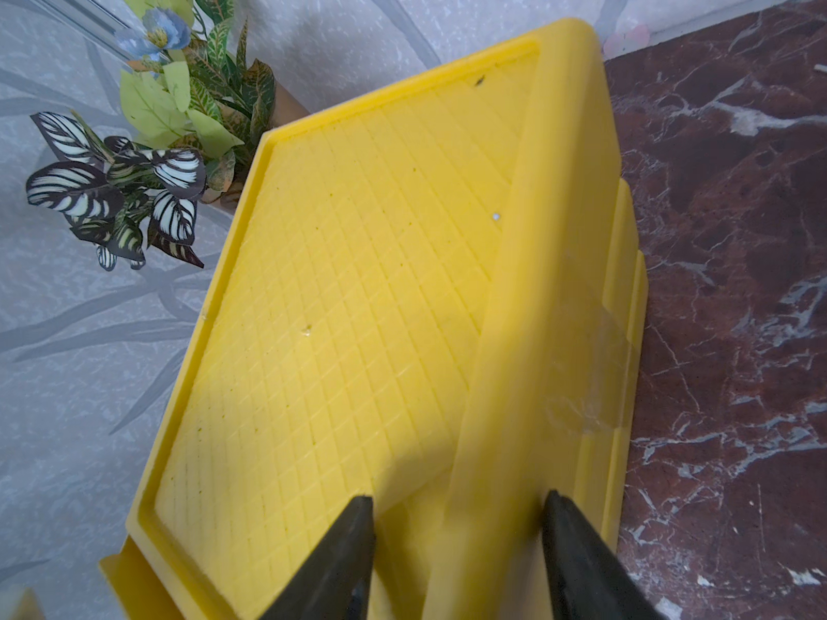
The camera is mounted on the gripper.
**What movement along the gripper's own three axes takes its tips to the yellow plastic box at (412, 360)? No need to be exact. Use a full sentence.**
The move that takes the tool tip to the yellow plastic box at (412, 360), in its own frame, is 1cm left, 3cm up and 3cm forward.

